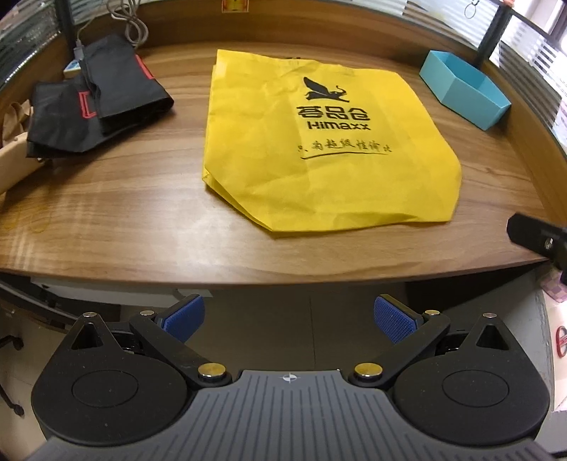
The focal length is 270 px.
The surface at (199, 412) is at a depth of 1.8 inches.
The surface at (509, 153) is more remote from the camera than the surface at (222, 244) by 7.9 inches.
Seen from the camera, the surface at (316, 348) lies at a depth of 38.0 inches.
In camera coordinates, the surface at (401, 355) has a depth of 2.7 inches.
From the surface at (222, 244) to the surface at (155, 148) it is 7.6 inches.
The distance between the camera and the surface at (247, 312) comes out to 39.4 inches.
